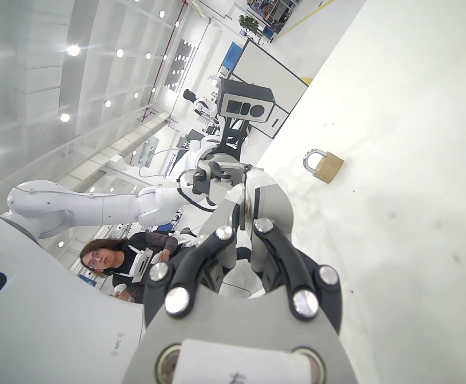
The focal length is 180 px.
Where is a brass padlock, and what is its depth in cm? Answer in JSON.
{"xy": [327, 168], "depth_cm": 27.2}
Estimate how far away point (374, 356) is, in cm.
13.9
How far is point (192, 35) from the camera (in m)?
5.029
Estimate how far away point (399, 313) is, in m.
0.139
